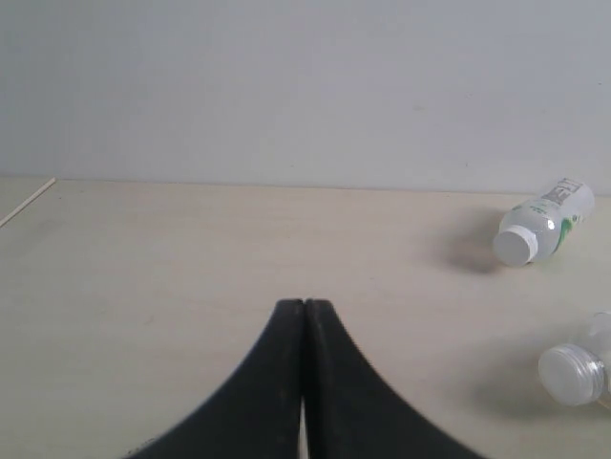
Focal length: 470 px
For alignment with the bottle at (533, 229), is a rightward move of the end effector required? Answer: Yep.
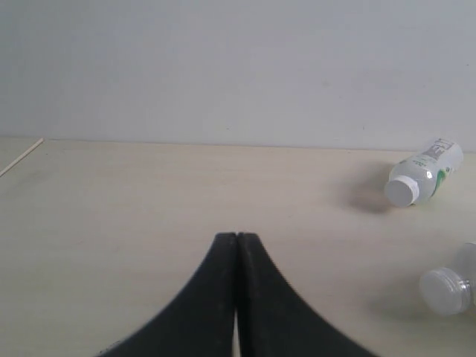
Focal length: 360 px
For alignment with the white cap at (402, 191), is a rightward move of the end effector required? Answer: Yep.
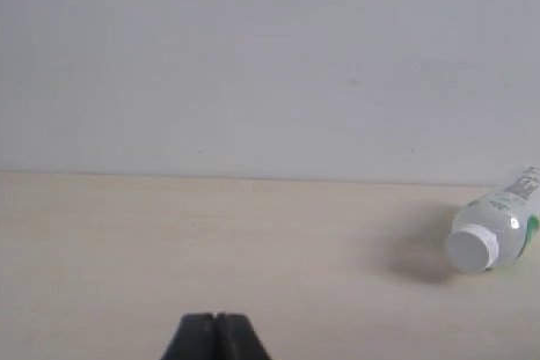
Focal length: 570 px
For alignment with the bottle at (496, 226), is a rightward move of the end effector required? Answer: Yep.
